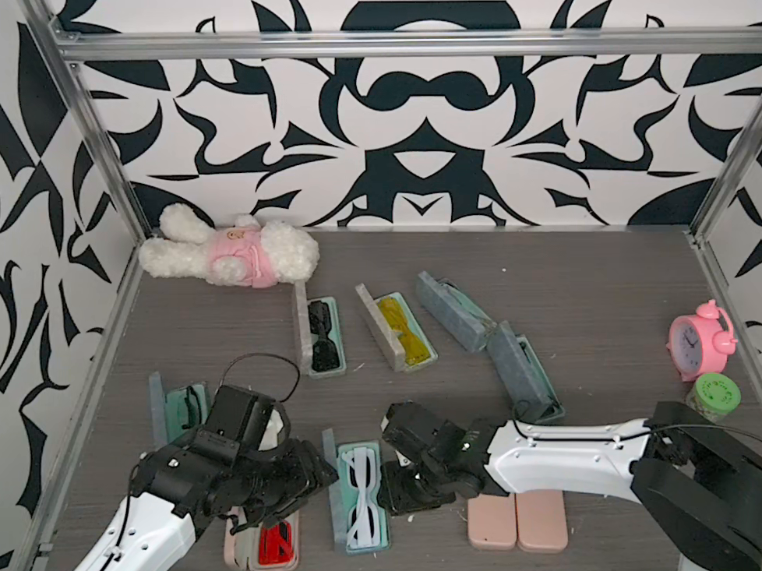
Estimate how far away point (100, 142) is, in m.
1.073
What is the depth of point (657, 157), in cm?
113.8
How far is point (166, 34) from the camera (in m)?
0.948
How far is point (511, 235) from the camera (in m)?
1.234
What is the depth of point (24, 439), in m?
0.901
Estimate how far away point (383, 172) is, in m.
1.158
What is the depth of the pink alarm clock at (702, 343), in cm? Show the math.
Physical size ≈ 12.4 cm
Opposite edges: (670, 359), (734, 327)
Size in pixels = √((734 - 670)² + (359 - 327)²) = 72 px
Focal length ≈ 590 px
Distance from the camera = focal length × physical size / size in pixels = 590 × 12.4 / 72 = 101.6 cm
